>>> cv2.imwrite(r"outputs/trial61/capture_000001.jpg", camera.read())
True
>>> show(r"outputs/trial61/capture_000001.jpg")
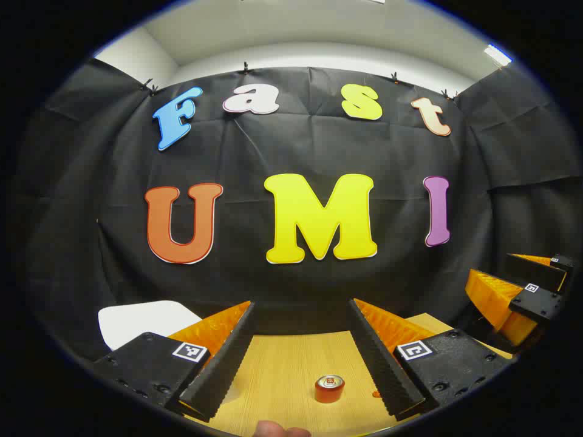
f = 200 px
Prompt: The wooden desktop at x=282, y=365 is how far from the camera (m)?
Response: 0.436 m

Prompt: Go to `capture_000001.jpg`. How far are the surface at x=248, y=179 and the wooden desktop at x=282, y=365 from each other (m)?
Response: 0.698 m

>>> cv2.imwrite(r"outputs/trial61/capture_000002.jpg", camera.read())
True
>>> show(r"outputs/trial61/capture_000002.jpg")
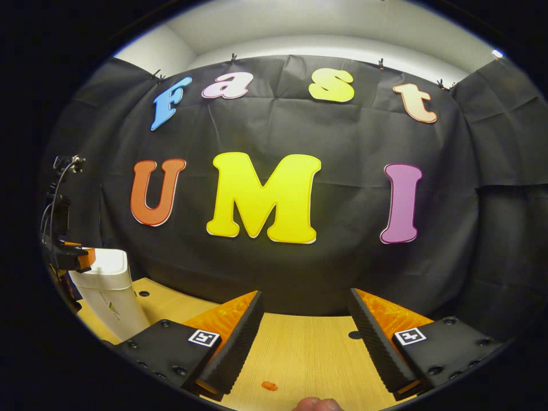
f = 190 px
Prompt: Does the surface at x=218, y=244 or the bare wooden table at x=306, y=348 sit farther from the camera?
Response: the surface at x=218, y=244

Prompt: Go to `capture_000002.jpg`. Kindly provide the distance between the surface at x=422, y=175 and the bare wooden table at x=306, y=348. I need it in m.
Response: 0.765 m

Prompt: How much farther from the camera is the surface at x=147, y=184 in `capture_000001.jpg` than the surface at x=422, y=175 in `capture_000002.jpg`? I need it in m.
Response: 0.144 m

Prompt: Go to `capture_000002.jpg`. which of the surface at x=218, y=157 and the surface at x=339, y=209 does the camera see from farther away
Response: the surface at x=218, y=157

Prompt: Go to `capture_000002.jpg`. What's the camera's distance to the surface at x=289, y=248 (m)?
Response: 0.535 m

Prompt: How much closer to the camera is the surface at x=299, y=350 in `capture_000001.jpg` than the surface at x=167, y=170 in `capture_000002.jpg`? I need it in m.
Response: 0.105 m

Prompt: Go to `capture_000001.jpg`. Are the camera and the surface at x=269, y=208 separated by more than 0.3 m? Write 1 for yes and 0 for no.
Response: 1

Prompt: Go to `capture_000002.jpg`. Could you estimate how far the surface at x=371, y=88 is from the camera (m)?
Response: 0.603 m

